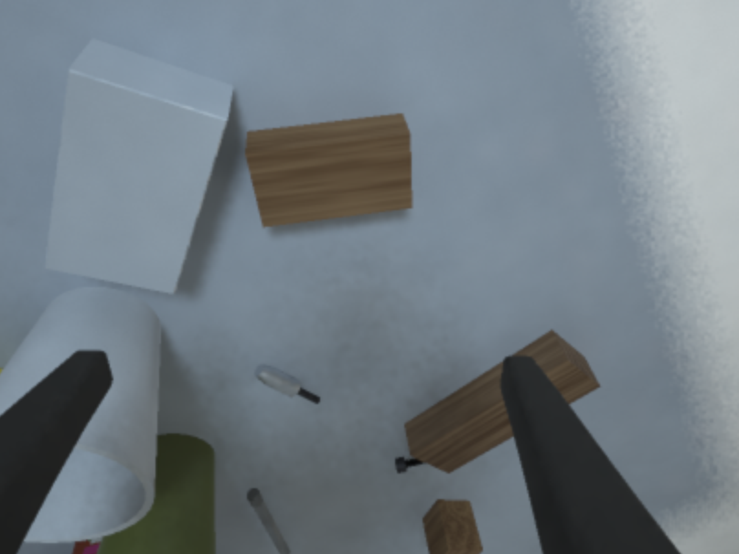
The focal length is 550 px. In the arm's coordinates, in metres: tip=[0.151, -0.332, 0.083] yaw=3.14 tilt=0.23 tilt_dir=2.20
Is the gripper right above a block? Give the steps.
Block: at (330, 169)
Going straight down, the gripper lands at: (297, 172)
Offset right in the image: about 0.011 m
Offset up in the image: about 0.001 m
Image right, in the arm's axes = (cos(yaw), sin(yaw)) = (cos(3.14), sin(3.14)) = (-1.000, 0.002)
Image up, in the arm's axes = (-sin(yaw), cos(yaw)) = (-0.002, -1.000)
Move = offset right * image right + offset up * image up = 0.011 * (-1.000, 0.002) + 0.001 * (-0.002, -1.000) = (-0.011, -0.001) m
New position = tip + move = (0.151, -0.332) + (-0.011, -0.001) = (0.140, -0.333) m
Distance to move = sqrt((-0.011)^2 + (-0.001)^2) = 0.011 m
Lined up (within 0.02 m)? 0.011 < 0.02, so yes
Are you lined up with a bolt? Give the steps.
Bolt: at (405, 463)
Going straight down, the gripper lands at: (297, 172)
Offset right in the image: about 0.049 m
Offset up in the image: about -0.228 m
Image right, in the arm's axes = (cos(yaw), sin(yaw)) = (cos(3.14), sin(3.14)) = (-1.000, 0.002)
Image up, in the arm's axes = (-sin(yaw), cos(yaw)) = (-0.002, -1.000)
Move = offset right * image right + offset up * image up = 0.049 * (-1.000, 0.002) + (-0.228) * (-0.002, -1.000) = (-0.049, 0.228) m
New position = tip + move = (0.151, -0.332) + (-0.049, 0.228) = (0.102, -0.104) m
Distance to move = sqrt((-0.049)^2 + 0.228^2) = 0.233 m
Lined up (within 0.02 m)? 0.233 >= 0.02, so no
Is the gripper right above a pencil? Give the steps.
Pencil: at (269, 523)
Going straight down, the gripper lands at: (297, 172)
Offset right in the image: about -0.042 m
Offset up in the image: about -0.281 m
Image right, in the arm's axes = (cos(yaw), sin(yaw)) = (cos(3.14), sin(3.14)) = (-1.000, 0.002)
Image up, in the arm's axes = (-sin(yaw), cos(yaw)) = (-0.002, -1.000)
Move = offset right * image right + offset up * image up = -0.042 * (-1.000, 0.002) + (-0.281) * (-0.002, -1.000) = (0.043, 0.281) m
New position = tip + move = (0.151, -0.332) + (0.043, 0.281) = (0.194, -0.051) m
Distance to move = sqrt(0.043^2 + 0.281^2) = 0.284 m
Lined up (within 0.02 m)? 0.284 >= 0.02, so no
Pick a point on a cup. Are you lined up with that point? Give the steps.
Cup: at (116, 426)
Going straight down, the gripper lands at: (297, 172)
Offset right in the image: about -0.068 m
Offset up in the image: about -0.064 m
Image right, in the arm's axes = (cos(yaw), sin(yaw)) = (cos(3.14), sin(3.14)) = (-1.000, 0.002)
Image up, in the arm's axes = (-sin(yaw), cos(yaw)) = (-0.002, -1.000)
Move = offset right * image right + offset up * image up = -0.068 * (-1.000, 0.002) + (-0.064) * (-0.002, -1.000) = (0.068, 0.064) m
New position = tip + move = (0.151, -0.332) + (0.068, 0.064) = (0.219, -0.268) m
Distance to move = sqrt(0.068^2 + 0.064^2) = 0.093 m
Lined up (within 0.02 m)? 0.093 >= 0.02, so no
